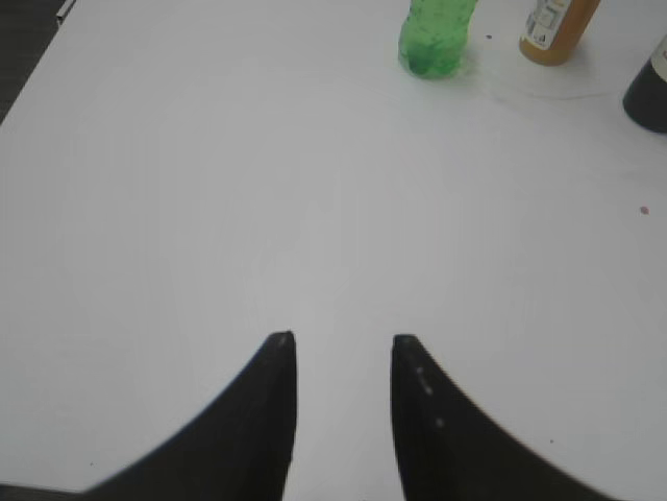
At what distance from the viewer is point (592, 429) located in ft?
1.061

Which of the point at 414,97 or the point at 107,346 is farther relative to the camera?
the point at 414,97

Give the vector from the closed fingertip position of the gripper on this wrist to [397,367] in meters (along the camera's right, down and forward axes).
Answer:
(0.010, -0.006, -0.019)

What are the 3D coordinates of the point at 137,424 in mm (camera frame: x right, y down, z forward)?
(-118, 112, 306)

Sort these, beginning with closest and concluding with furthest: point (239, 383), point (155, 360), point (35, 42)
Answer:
point (239, 383), point (155, 360), point (35, 42)

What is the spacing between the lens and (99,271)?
1.193ft

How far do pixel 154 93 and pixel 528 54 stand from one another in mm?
384

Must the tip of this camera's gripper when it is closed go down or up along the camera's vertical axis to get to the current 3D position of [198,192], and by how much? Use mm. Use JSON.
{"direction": "up", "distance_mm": 67}

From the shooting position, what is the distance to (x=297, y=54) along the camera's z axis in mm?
530

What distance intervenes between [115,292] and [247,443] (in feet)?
1.027

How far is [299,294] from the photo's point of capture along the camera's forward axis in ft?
1.196

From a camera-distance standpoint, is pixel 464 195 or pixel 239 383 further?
pixel 464 195

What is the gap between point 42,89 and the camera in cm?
47.0

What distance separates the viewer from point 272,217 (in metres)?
0.404

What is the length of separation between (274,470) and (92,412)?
26.0 centimetres

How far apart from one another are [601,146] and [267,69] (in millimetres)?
328

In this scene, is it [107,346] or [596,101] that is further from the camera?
[596,101]

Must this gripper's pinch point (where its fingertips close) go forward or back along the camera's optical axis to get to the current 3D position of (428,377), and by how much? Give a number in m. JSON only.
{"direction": "back", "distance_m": 0.026}

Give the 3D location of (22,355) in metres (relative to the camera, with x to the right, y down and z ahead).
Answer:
(-0.198, 0.075, 0.325)

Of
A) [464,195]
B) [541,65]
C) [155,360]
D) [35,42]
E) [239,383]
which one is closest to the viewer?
[239,383]

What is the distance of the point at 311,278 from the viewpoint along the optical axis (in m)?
0.373

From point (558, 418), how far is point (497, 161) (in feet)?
0.738

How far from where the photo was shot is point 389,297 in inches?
14.50

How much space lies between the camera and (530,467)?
0.067 metres

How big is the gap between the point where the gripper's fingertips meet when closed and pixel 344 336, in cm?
23.1

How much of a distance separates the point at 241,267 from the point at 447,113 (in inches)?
10.03

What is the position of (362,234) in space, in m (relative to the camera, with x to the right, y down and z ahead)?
(0.020, -0.001, 0.400)
